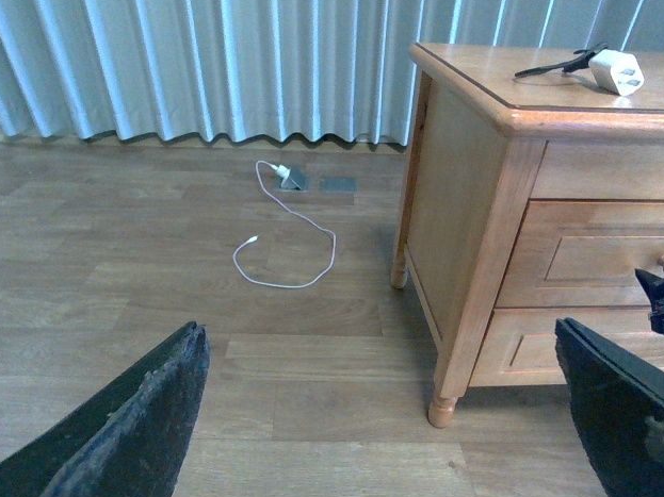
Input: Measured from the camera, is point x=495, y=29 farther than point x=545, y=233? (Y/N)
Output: Y
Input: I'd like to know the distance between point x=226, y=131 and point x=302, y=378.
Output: Just about 1341 mm.
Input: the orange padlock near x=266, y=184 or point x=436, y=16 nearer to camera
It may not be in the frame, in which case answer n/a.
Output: n/a
